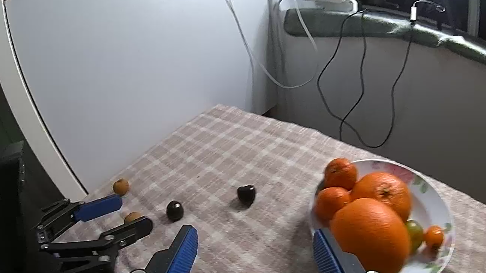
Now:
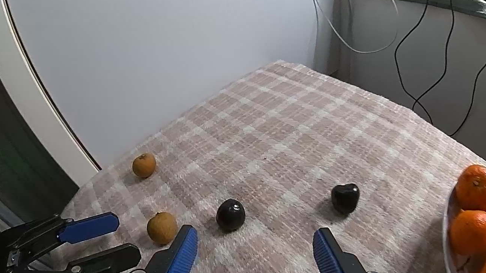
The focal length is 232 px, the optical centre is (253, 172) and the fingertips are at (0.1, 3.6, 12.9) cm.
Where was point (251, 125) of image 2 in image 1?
[192, 156]
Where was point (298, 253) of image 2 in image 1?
[216, 230]
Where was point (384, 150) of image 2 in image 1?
[283, 162]
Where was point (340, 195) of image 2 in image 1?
[241, 192]
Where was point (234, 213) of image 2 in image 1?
[176, 208]
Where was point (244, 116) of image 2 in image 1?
[187, 150]
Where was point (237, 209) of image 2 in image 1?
[178, 206]
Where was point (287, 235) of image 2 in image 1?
[210, 220]
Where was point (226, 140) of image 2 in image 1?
[174, 167]
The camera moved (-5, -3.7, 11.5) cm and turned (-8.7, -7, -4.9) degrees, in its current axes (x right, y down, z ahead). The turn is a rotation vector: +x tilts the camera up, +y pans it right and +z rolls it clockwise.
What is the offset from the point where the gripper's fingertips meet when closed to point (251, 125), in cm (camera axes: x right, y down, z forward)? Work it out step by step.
In image 1: (192, 156)
Lens distortion: too large to triangulate
Depth by eye ≈ 27.3 cm
Right of the camera = (x - centre x) · depth / focal length = (251 - 253) · 27.3 / 232 = -0.2 cm
Down from the camera = (y - centre y) · depth / focal length = (125 - 172) · 27.3 / 232 = -5.5 cm
From the fingertips = (right, down, depth) - fingertips = (-0.2, -5.5, 27.3) - (0.1, 3.6, 12.9) = (-0.3, -9.1, 14.4) cm
Between the fingers? no
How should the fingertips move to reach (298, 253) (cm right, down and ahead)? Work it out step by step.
In image 1: (216, 230)
Lens distortion: small
Without the rotation = (216, 230) rotated by (8.7, 7, 4.9) degrees = (242, 191)
Shift in y = 191 - 253 = -62 px
Pixels from centre = 191 - 172 = 19 px
Depth = (focal length · move down - pixels from centre · move ahead) / shift = (232 · (-3.7) - 19 · 11.5) / (-62) = (-858.4 - 218.5) / (-62) = -1076.9 / (-62) = 17.4 cm
Right of the camera ≈ 3.6 cm
Down from the camera ≈ 6.5 cm
From the fingertips = (right, down, depth) - fingertips = (3.6, 6.5, 17.4) - (0.1, 3.6, 12.9) = (3.5, 2.9, 4.5) cm
Between the fingers? no
